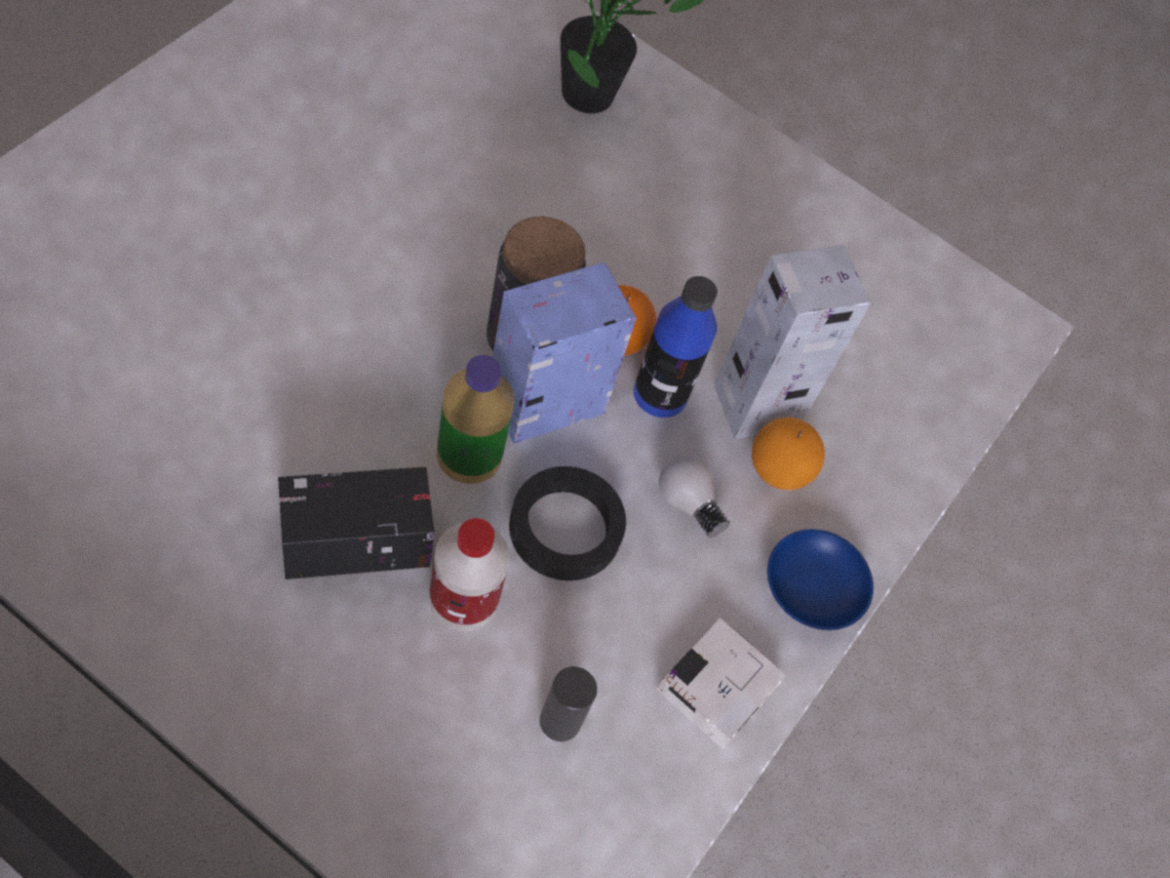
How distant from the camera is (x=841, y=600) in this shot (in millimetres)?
1257

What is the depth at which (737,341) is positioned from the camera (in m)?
1.282

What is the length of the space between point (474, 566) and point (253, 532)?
9.12 inches

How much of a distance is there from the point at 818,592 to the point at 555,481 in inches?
10.52

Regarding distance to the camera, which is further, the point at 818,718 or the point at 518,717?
the point at 818,718

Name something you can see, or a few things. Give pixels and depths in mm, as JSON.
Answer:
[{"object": "cylinder", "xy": [567, 703], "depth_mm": 1080}]

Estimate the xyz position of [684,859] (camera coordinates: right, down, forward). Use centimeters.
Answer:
(8.3, 35.0, 111.8)

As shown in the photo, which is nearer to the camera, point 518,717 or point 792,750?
point 518,717

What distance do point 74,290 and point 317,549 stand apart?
389mm

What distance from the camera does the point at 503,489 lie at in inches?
49.80

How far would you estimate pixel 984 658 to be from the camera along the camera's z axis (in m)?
2.263

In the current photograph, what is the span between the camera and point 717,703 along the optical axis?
1.164 meters

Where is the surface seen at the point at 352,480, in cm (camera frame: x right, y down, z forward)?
(-20.1, 3.6, 116.3)

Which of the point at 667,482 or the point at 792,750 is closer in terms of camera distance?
the point at 667,482

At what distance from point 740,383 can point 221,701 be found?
1.821ft

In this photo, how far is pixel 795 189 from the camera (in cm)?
151.2

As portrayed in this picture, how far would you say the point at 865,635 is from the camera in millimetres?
2250

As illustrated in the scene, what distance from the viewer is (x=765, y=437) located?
4.186ft
